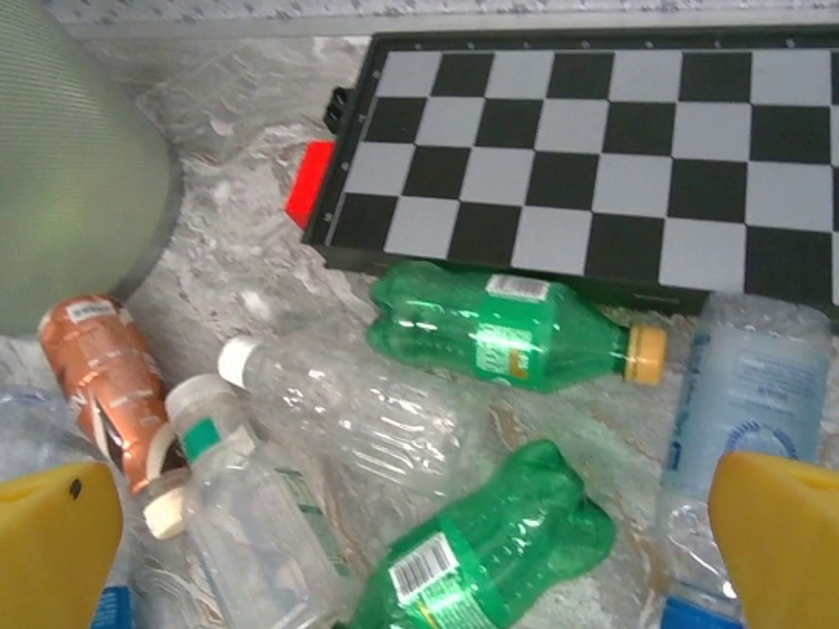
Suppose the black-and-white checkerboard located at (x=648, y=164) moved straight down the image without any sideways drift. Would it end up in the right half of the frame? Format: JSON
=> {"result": "yes"}
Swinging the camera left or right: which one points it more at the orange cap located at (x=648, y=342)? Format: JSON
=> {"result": "right"}
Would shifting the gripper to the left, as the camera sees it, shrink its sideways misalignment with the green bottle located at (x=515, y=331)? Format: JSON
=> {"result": "no"}
